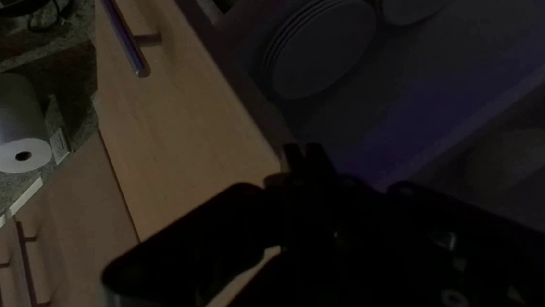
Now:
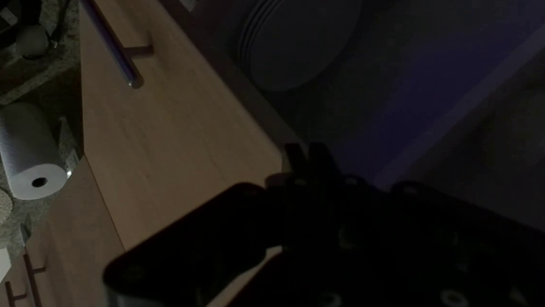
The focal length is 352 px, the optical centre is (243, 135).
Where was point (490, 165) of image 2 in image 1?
[471, 185]
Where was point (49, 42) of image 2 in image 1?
[57, 18]
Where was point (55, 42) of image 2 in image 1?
[63, 19]
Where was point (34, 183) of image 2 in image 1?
[18, 156]
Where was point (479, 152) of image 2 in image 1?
[464, 173]
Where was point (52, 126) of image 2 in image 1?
[40, 102]
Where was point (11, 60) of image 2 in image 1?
[15, 30]
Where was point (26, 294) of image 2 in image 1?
[9, 263]
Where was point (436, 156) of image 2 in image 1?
[432, 170]
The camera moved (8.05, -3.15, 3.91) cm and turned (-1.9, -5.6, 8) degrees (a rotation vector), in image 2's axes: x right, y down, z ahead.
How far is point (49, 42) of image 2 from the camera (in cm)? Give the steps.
In image 1: (57, 18)
Lens distortion: small
With the camera's turn undone = (57, 18) rotated by (1.9, 5.6, -8) degrees = (83, 35)
Disparity in x = 83 - 49 = 34 px
Pixels from centre = 83 - 243 = -160 px
Depth = (focal length * move right - pixels from centre * move ahead) / disparity = (352 * 8.05 - (-160) * 3.91) / 34 = (2833.6 - (-625.6)) / 34 = 3459.2 / 34 = 101.7 cm
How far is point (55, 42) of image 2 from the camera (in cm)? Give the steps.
In image 1: (63, 19)
Lens distortion: small
With the camera's turn undone = (63, 19) rotated by (1.9, 5.6, -8) degrees = (88, 35)
Disparity in x = 88 - 55 = 33 px
Pixels from centre = 88 - 243 = -155 px
Depth = (focal length * move right - pixels from centre * move ahead) / disparity = (352 * 8.05 - (-155) * 3.91) / 33 = (2833.6 - (-606.05)) / 33 = 3439.65 / 33 = 104.2 cm
